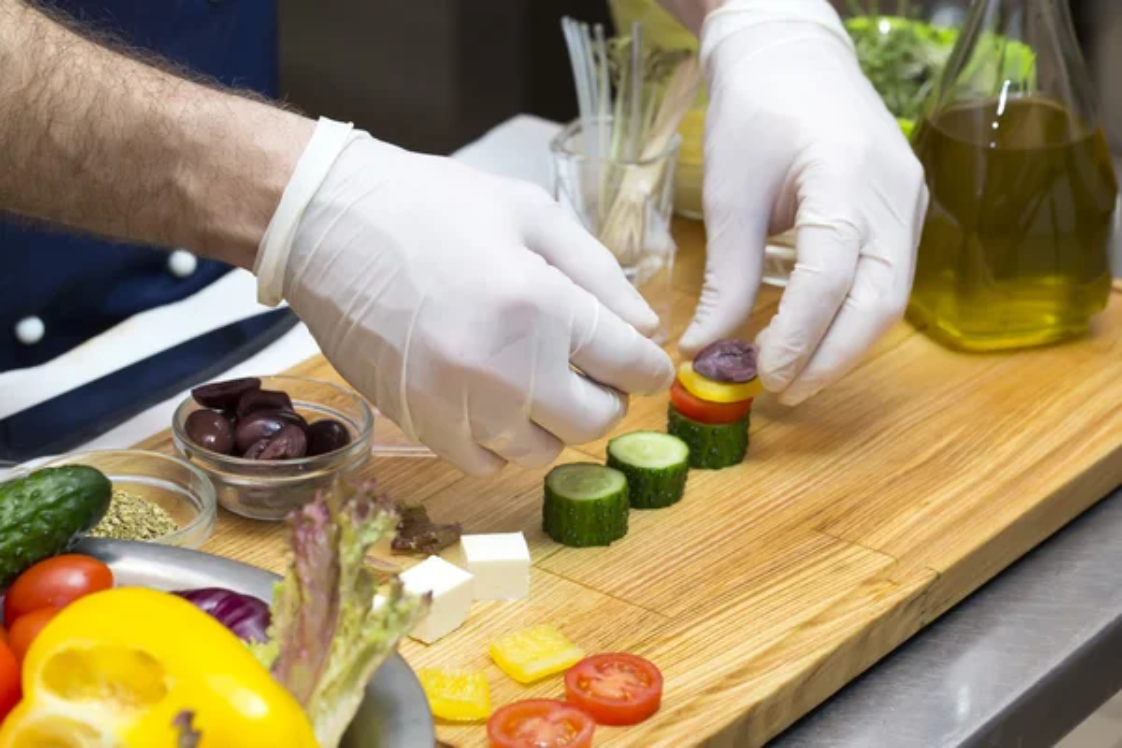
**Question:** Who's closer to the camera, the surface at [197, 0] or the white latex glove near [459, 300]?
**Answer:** The white latex glove near [459, 300].

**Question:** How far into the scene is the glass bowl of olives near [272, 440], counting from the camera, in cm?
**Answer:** 101.6 centimeters.

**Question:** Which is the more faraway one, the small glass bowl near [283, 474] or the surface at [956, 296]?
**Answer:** The surface at [956, 296].

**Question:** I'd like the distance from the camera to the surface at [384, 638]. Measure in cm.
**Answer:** 78.9 centimeters.

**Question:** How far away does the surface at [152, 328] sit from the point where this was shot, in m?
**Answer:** 1.216 meters.

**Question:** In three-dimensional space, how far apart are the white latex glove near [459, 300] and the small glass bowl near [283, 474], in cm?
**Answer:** 11.3 centimeters.

